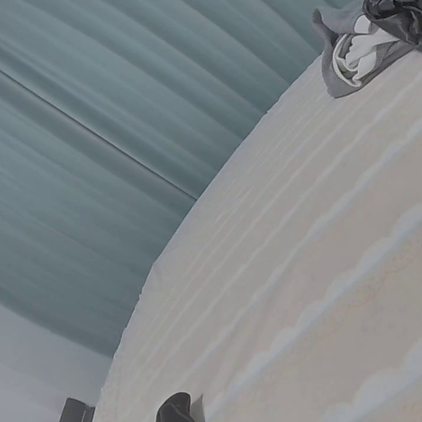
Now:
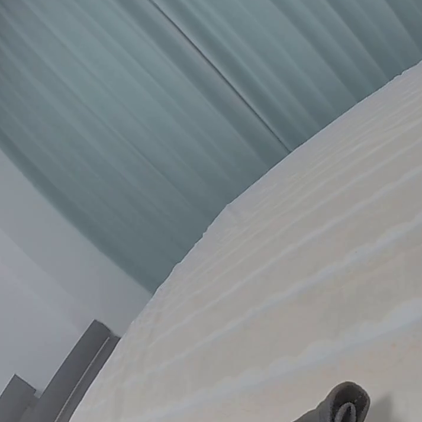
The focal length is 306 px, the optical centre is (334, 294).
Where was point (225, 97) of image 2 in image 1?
[126, 166]
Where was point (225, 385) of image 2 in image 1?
[156, 405]
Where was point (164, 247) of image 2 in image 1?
[111, 313]
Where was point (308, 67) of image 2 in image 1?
[190, 121]
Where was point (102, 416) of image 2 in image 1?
out of view
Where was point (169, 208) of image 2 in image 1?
[105, 276]
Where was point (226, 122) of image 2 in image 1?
[133, 187]
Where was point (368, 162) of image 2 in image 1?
[218, 237]
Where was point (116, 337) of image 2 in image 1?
[91, 407]
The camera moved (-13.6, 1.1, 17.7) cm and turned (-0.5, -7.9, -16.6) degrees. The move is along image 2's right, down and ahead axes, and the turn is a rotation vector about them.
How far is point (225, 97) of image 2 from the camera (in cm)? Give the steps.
Match in image 1: (126, 166)
Lens distortion: too large to triangulate
Depth by eye ≈ 128.1 cm
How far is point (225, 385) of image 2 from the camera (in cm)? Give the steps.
Match in image 1: (156, 405)
Lens distortion: too large to triangulate
Depth by eye ≈ 20.7 cm
